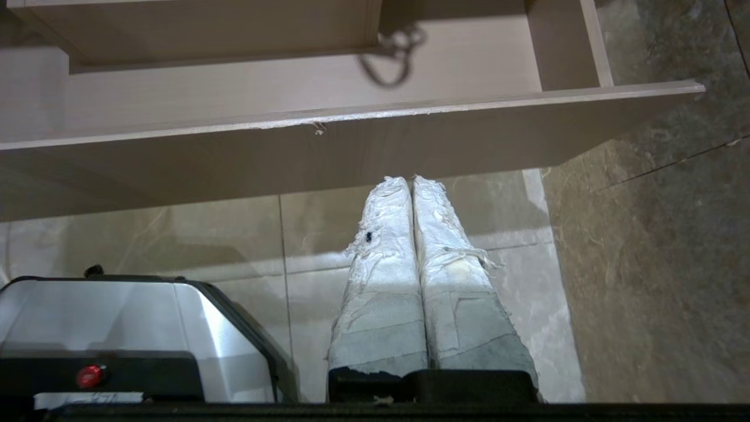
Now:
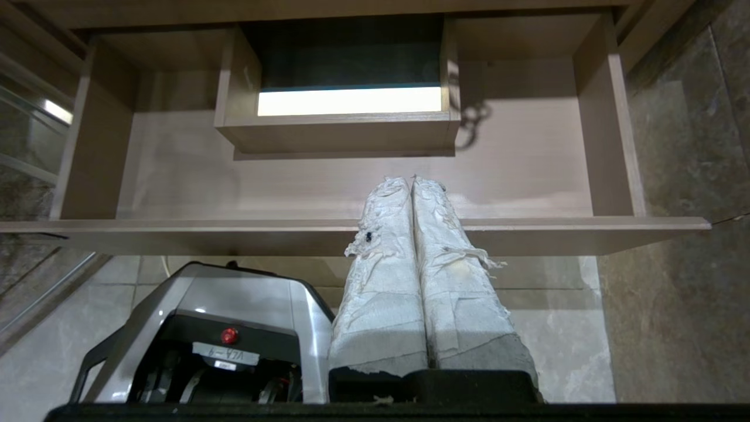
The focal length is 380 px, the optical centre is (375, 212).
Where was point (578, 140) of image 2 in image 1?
[531, 67]
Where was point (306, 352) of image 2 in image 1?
[209, 377]
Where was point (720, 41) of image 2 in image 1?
out of view
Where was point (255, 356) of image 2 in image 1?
[137, 396]
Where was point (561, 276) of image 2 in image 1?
[513, 232]
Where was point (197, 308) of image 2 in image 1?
[36, 344]
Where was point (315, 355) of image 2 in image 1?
[224, 379]
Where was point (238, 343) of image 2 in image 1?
[108, 382]
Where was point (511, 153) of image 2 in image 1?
[454, 88]
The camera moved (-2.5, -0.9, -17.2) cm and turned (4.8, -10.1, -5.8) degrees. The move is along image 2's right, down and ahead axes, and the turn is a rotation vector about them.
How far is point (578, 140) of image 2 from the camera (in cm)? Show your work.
Match in image 1: (531, 67)
Lens distortion: small
With the camera's turn undone = (531, 67) rotated by (-4.8, 10.1, 5.8) degrees = (624, 111)
Shift in x = 624 - 578 = 46 px
Pixels from centre = 624 - 375 = 249 px
Depth = (focal length · move right - pixels from centre · move ahead) / shift = (380 · (-2.5) - 249 · (-17.2)) / 46 = (-950 - (-4282.8)) / 46 = 3332.8 / 46 = 72.5 cm
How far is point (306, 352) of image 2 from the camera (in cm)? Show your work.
Match in image 1: (209, 377)
Lens distortion: small
With the camera's turn undone = (209, 377) rotated by (-4.8, 10.1, 5.8) degrees = (263, 390)
Shift in x = 263 - 306 = -43 px
Pixels from centre = 263 - 375 = -112 px
Depth = (focal length · move right - pixels from centre · move ahead) / shift = (380 · (-2.5) - (-112) · (-17.2)) / (-43) = (-950 - 1926.4) / (-43) = -2876.4 / (-43) = 66.9 cm
